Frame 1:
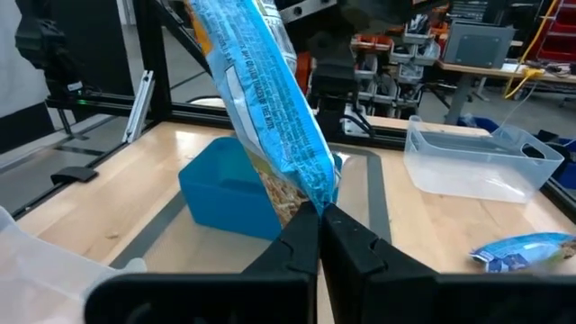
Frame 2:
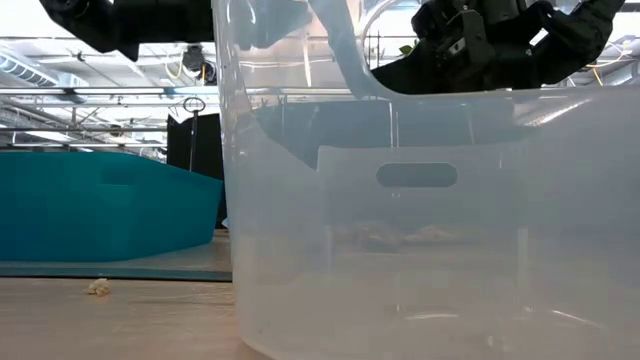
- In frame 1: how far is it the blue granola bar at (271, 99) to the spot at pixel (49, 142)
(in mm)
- around 2739 millimetres
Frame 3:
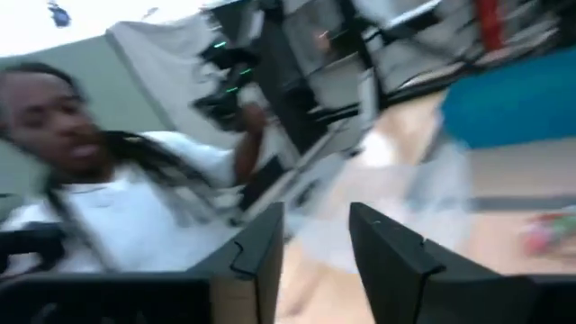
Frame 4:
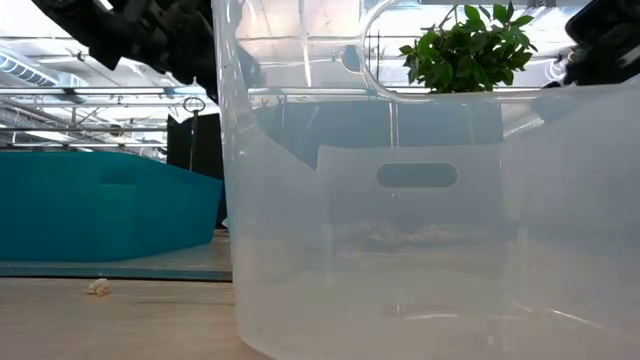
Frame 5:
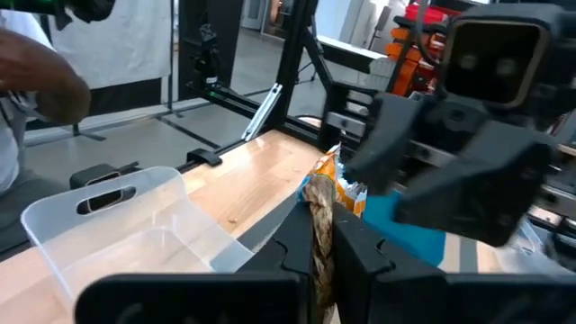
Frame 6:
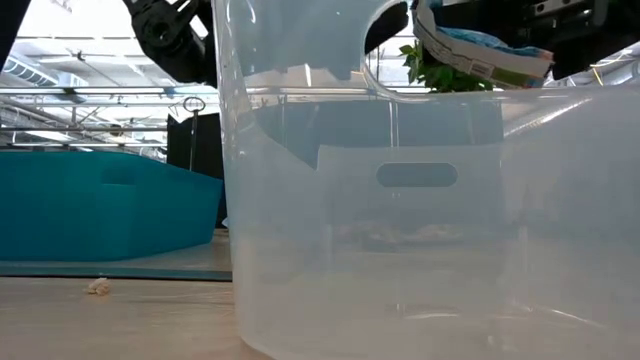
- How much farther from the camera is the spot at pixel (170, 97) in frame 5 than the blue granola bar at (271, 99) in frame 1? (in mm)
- 2570 millimetres
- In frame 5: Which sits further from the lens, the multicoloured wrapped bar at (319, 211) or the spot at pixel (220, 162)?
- the spot at pixel (220, 162)
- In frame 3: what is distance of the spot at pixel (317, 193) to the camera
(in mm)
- around 436 millimetres
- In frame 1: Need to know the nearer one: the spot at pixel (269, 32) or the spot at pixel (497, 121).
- the spot at pixel (269, 32)
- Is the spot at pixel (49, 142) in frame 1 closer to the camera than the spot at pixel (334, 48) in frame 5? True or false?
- true
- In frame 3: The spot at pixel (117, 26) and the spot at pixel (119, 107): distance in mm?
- around 466 millimetres
